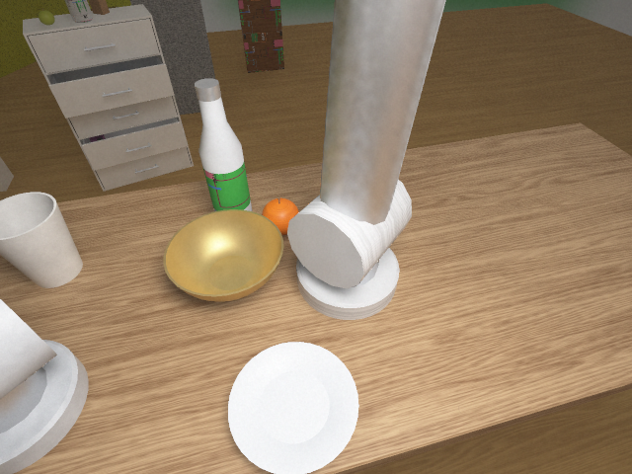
The camera is separated from the bottle at (220, 152) by 0.511m.
Of the two, the plate at (293, 408) and the bowl at (223, 255), the one nearest the camera is the plate.
In this image, the depth of the cup at (40, 244) is roughly 0.477m.
Seen from the camera, point (339, 394) lies at a depth of 0.416m.
